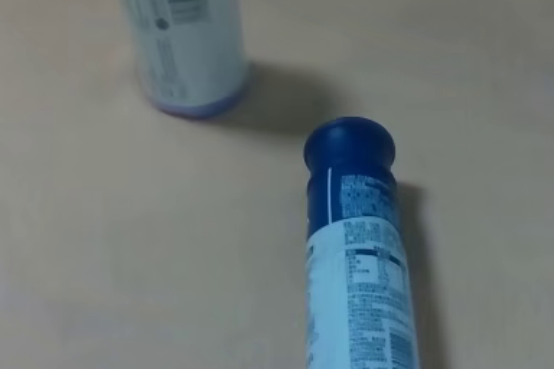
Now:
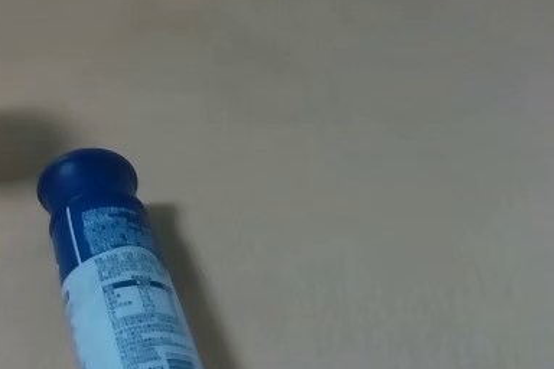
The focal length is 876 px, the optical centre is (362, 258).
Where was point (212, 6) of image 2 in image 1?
[500, 3]
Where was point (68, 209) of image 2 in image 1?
[330, 170]
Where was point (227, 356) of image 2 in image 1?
[441, 345]
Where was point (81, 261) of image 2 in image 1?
[331, 221]
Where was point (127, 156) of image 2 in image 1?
[391, 132]
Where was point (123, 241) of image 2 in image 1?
[373, 211]
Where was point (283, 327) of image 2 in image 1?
[501, 332]
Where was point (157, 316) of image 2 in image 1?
[389, 290]
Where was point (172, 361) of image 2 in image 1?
[393, 336]
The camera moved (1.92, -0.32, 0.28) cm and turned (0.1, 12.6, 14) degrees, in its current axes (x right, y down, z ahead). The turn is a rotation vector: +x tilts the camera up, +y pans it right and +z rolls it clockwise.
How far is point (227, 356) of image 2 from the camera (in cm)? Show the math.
Match in image 1: (441, 345)
Lens distortion: small
Without the rotation = (441, 345) rotated by (-0.1, -12.6, -14) degrees = (268, 348)
Shift in x = 268 - 227 = 41 px
Pixels from centre = 268 - 362 = -94 px
Depth = (focal length * move right - pixels from centre * move ahead) / shift = (876 * 1.92 - (-94) * 0.28) / 41 = (1681.92 - (-26.32)) / 41 = 1708.24 / 41 = 41.7 cm
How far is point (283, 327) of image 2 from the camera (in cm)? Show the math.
Match in image 1: (501, 332)
Lens distortion: small
Without the rotation = (501, 332) rotated by (-0.1, -12.6, -14) degrees = (323, 321)
Shift in x = 323 - 283 = 40 px
Pixels from centre = 323 - 362 = -39 px
Depth = (focal length * move right - pixels from centre * move ahead) / shift = (876 * 1.92 - (-39) * 0.28) / 40 = (1681.92 - (-10.92)) / 40 = 1692.84 / 40 = 42.3 cm
